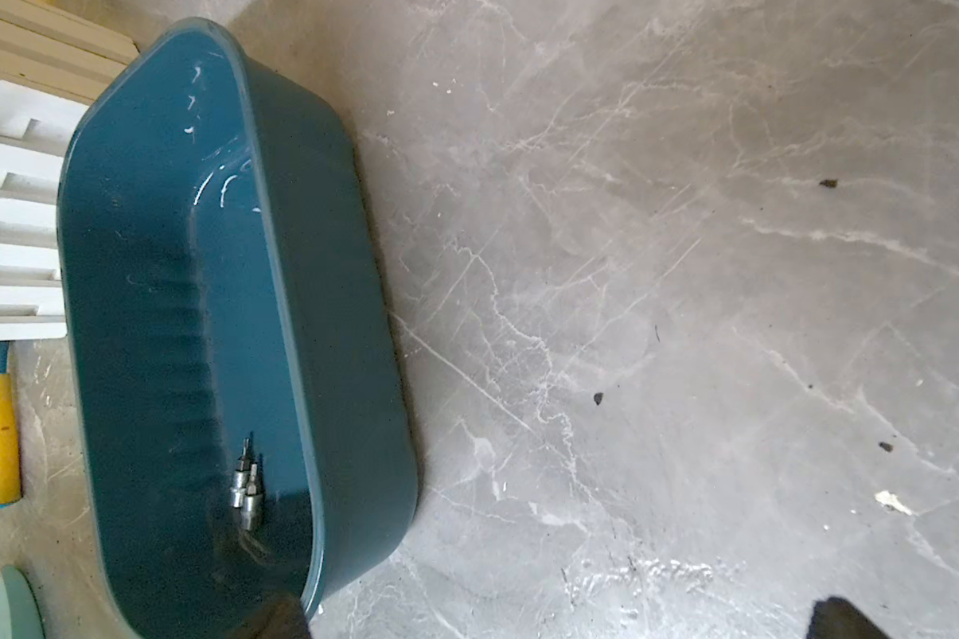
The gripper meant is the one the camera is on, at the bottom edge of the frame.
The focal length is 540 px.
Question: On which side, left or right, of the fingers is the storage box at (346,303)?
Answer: left

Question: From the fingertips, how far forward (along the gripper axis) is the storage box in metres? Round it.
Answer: 0.14 m

